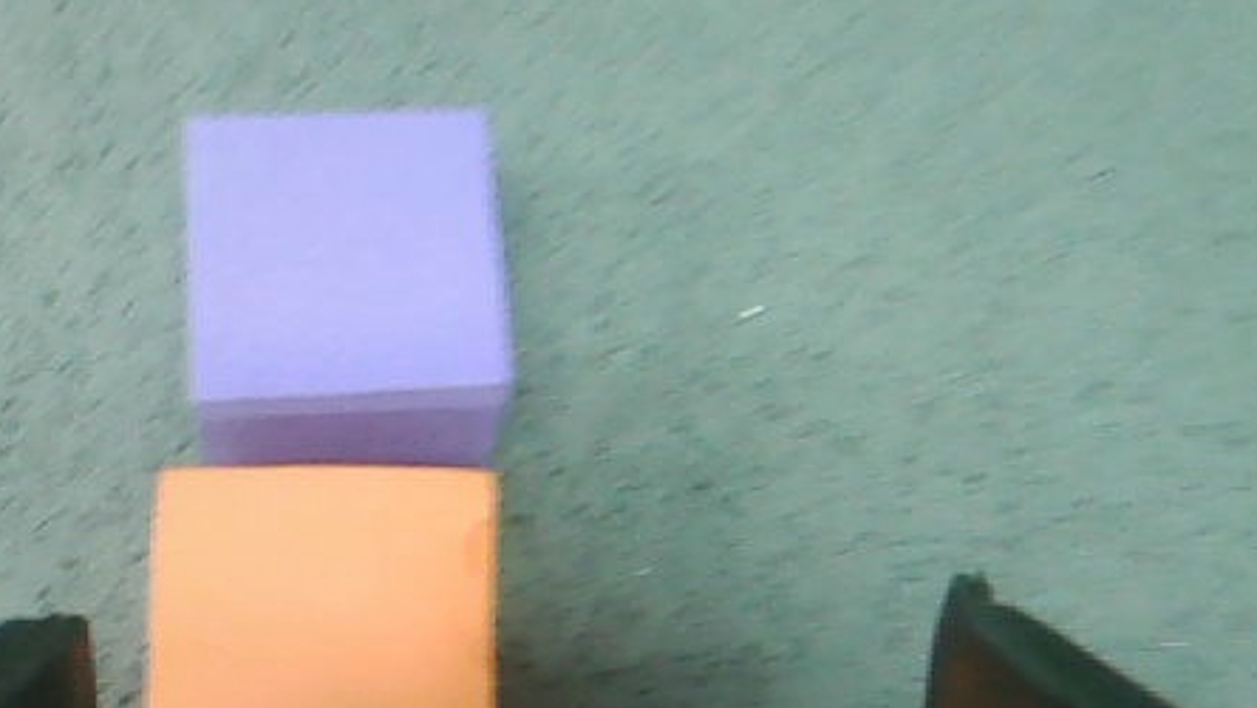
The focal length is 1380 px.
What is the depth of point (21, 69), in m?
0.347
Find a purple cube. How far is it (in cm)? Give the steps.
Position in the image: (349, 293)
Endpoints: (191, 294), (505, 287)
Size in the image = √((505 − 191)² + (294 − 287)²) = 314 px
True size ≈ 6.0 cm
Distance from the camera = focal length × true size ÷ size in the image = 1380 × 6.0 ÷ 314 = 26.4 cm
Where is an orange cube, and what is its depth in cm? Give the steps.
Position in the image: (324, 596)
Endpoints: (151, 654), (494, 654)
Size in the image = 494 − 151 = 343 px
True size ≈ 5.9 cm
Distance from the camera = focal length × true size ÷ size in the image = 1380 × 5.9 ÷ 343 = 23.7 cm
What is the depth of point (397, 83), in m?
0.358
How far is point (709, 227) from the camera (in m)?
0.352
